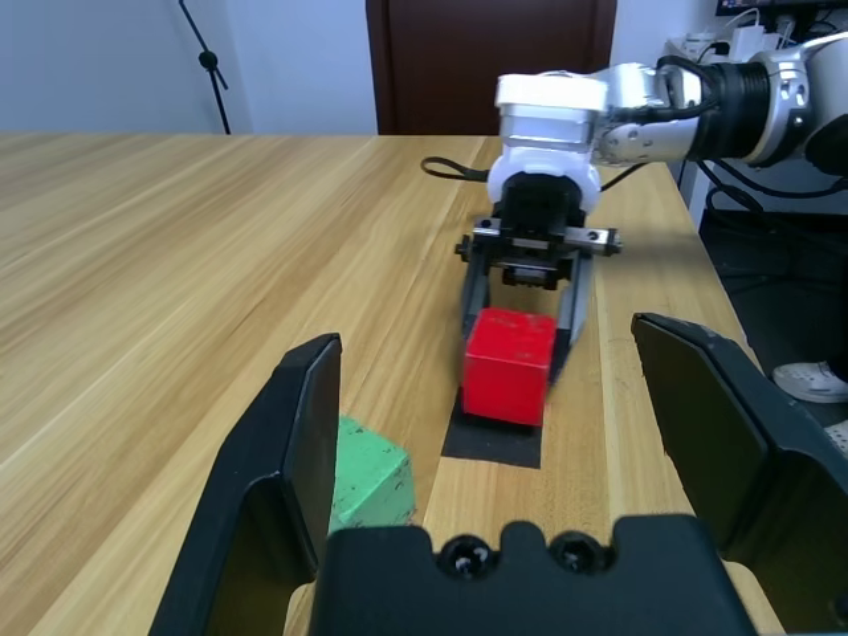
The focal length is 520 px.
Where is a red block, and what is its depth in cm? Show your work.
Location: (510, 343)
Edge pixels: (498, 419), (515, 311)
Apparent size = √((515 - 498)² + (419 - 311)²) = 109 px
True size ≈ 5.6 cm
Distance from the camera = focal length × true size / apparent size = 520 × 5.6 / 109 = 26.7 cm
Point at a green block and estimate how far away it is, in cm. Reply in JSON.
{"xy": [375, 493], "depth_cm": 19.8}
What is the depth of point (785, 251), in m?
1.850
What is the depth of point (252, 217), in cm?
52.3
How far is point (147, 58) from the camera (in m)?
1.473
